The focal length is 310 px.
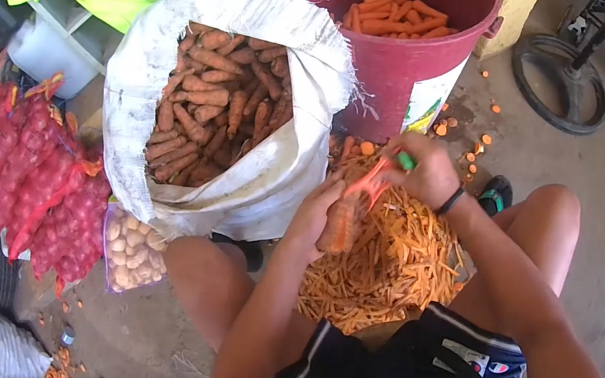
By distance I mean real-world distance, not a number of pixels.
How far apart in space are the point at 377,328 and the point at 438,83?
0.523 meters

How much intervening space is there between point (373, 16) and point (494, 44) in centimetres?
51.7

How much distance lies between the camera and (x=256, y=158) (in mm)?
526

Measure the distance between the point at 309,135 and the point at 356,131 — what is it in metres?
0.396

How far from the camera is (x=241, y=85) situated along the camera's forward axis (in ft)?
2.283

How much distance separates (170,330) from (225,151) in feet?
2.249

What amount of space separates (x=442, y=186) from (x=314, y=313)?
616 millimetres

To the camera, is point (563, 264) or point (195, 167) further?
point (195, 167)

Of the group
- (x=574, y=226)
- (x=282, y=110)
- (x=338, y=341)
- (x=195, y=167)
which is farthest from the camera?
(x=195, y=167)

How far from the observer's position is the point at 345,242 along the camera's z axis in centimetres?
42.1

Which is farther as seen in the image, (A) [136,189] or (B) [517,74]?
(B) [517,74]

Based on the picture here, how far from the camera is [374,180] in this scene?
452 mm

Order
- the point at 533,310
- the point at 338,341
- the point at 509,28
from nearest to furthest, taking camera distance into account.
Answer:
the point at 533,310 < the point at 338,341 < the point at 509,28

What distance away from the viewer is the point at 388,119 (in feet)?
2.414

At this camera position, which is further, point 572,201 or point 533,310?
point 572,201

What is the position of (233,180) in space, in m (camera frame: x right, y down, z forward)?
(-0.122, -0.014, 0.537)

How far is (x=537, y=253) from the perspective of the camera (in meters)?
0.340

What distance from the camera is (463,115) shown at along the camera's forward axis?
932mm

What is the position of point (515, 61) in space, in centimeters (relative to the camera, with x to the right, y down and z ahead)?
(80.7, -50.1, 90.8)

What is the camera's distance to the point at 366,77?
0.568 meters

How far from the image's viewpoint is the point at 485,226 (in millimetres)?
354

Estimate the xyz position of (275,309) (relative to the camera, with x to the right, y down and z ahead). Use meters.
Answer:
(-0.040, 0.161, 0.391)

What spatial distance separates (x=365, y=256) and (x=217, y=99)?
18.44 inches
